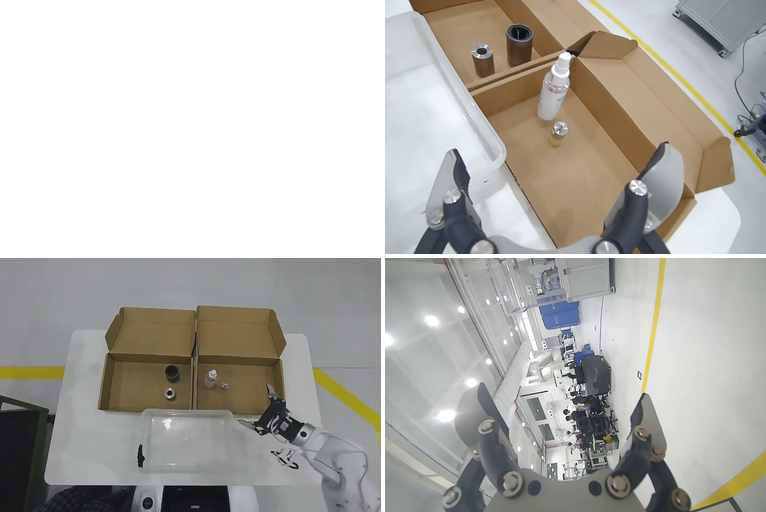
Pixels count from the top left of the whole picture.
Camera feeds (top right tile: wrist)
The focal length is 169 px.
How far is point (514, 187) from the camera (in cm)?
27.8
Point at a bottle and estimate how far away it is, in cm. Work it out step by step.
Pixel: (553, 90)
Endpoints: (542, 82), (567, 90)
Size in pixels = sqrt((567 - 542)^2 + (90 - 82)^2) = 26 px
Actual size: about 4.0 cm
Depth = focal length * actual size / size in pixels = 169 * 4.0 / 26 = 26.0 cm
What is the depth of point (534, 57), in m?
0.395
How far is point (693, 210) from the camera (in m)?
0.327
